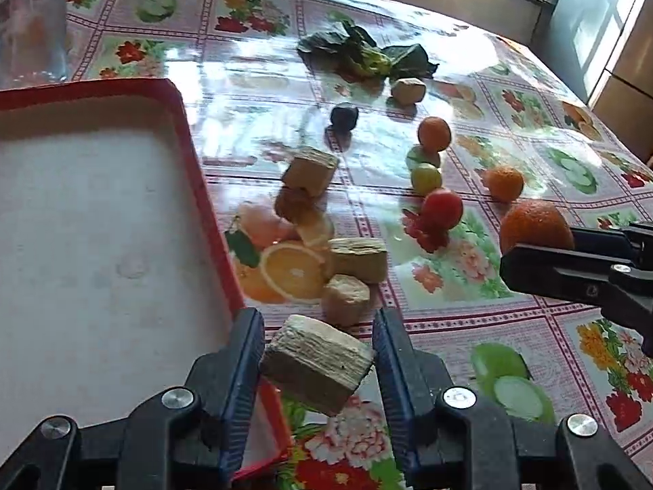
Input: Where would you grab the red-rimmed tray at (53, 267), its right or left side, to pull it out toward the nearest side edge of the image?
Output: left
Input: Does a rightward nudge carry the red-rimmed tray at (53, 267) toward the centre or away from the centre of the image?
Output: toward the centre
